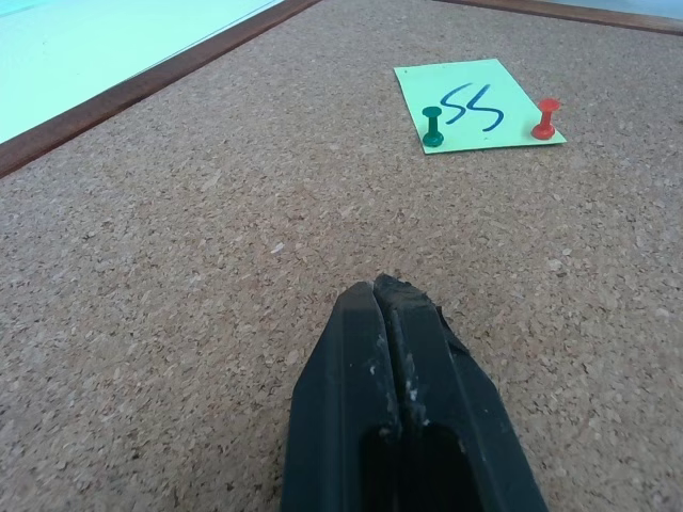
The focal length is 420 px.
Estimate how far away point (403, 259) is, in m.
0.12
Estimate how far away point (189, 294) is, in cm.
11.2
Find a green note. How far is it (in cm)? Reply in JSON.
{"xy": [478, 104], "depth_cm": 17.6}
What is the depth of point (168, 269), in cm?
11.8
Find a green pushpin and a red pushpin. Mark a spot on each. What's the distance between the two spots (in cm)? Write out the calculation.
Green pushpin: pixel (432, 124), depth ≈ 15.4 cm
Red pushpin: pixel (546, 117), depth ≈ 15.1 cm
Offset across the image ≈ 4.1 cm
Depth offset = 15.4 − 15.1 = 0.3 cm
Distance = √(offset across the image² + depth offset²) = √(4.1² + 0.3²) = 4.1 cm
